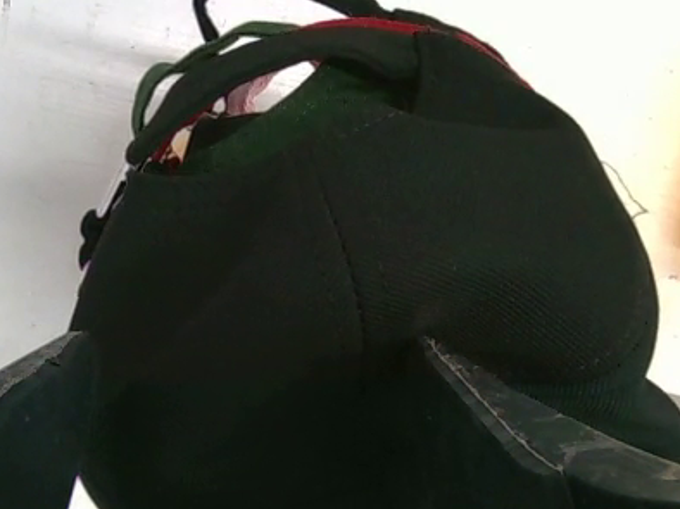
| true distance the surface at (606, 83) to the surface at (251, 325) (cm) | 40.1 |
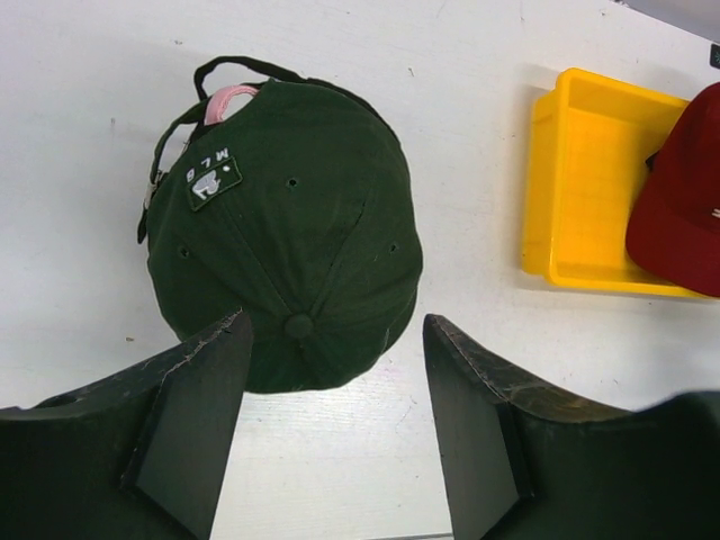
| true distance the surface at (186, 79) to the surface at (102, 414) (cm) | 43.7 |
